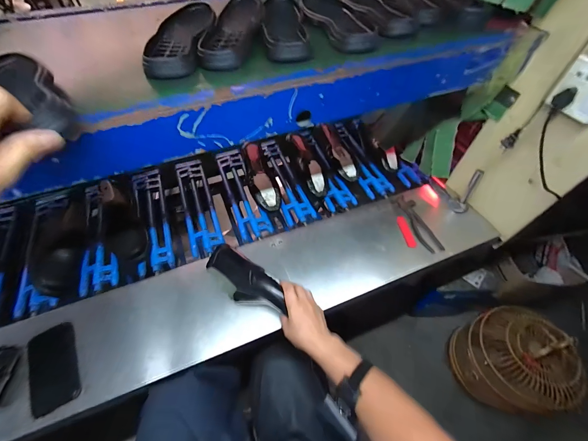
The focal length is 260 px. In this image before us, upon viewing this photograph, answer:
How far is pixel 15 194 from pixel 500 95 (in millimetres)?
930

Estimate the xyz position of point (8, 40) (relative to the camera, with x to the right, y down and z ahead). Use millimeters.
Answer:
(-752, -474, 697)

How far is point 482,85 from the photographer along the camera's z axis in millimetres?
556

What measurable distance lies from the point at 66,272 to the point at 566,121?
121.8 cm

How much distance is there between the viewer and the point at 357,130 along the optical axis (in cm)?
108.0

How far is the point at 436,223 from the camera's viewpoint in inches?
36.78

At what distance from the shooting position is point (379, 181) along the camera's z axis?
0.921 metres

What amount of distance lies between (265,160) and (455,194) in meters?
0.641

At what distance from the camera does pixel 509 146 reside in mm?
559

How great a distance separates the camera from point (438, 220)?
3.039 feet

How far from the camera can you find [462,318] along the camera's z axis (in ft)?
4.217

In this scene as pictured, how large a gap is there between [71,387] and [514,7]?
3.827 ft

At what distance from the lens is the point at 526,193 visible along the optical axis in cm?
64.9

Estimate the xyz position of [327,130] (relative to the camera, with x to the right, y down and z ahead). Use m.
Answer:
(0.118, -0.321, 0.942)

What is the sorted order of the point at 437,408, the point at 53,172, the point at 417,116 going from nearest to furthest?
1. the point at 53,172
2. the point at 417,116
3. the point at 437,408

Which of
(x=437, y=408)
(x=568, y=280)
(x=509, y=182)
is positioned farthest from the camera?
(x=437, y=408)

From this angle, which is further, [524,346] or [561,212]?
[561,212]

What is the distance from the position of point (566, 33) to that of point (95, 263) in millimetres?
1186

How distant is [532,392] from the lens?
94.5 centimetres

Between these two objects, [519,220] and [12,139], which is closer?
[12,139]

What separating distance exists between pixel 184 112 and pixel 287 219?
480mm

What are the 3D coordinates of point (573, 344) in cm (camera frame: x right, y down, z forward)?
(92.5, 41.1, 87.6)

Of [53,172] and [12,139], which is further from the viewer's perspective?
[53,172]
